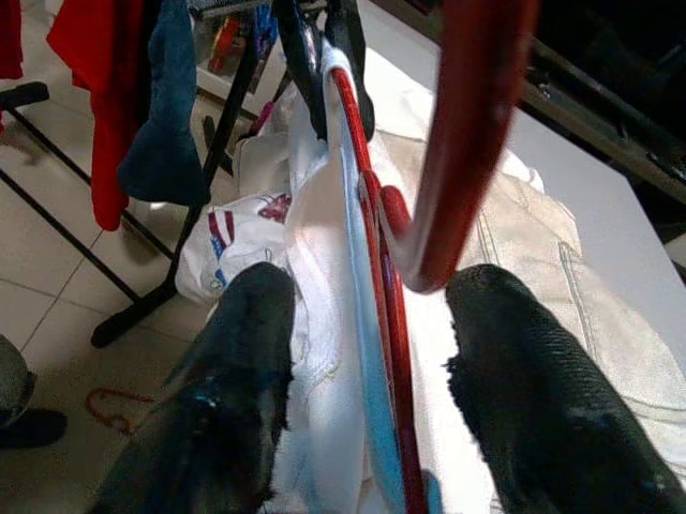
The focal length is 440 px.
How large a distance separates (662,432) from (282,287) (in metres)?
0.385

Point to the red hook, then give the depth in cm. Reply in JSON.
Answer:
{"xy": [473, 130], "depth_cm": 6.4}

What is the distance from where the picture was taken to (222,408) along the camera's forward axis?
6.0 cm

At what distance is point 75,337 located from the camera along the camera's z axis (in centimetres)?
89.2

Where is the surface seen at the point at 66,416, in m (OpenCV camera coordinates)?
(-0.518, 0.301, 0.813)

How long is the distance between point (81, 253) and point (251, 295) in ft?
3.597

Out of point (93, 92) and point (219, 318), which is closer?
point (219, 318)

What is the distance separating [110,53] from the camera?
0.553 meters

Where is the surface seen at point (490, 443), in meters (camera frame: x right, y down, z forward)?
(0.025, 0.031, 0.071)

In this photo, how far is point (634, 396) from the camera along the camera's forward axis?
1.119ft

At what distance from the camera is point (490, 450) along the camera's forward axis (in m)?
0.071

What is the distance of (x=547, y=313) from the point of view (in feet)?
0.254

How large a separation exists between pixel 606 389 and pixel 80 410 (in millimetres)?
975

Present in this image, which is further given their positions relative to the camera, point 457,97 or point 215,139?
point 215,139

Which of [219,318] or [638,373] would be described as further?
[638,373]

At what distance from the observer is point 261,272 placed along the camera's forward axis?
0.308ft

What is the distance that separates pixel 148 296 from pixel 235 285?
988 millimetres

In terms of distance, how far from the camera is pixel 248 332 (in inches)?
2.89
